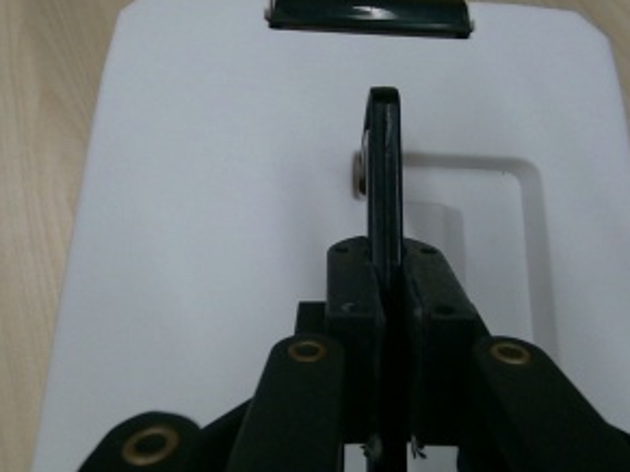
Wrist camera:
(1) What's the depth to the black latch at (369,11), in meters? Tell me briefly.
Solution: From the viewpoint of this photo, the black latch at (369,11) is 0.149 m away.
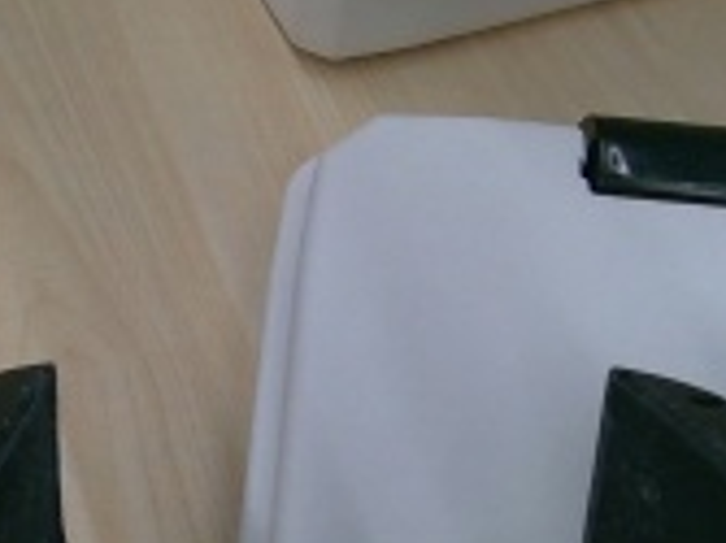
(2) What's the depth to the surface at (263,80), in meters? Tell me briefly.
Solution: From the viewpoint of this photo, the surface at (263,80) is 0.227 m away.
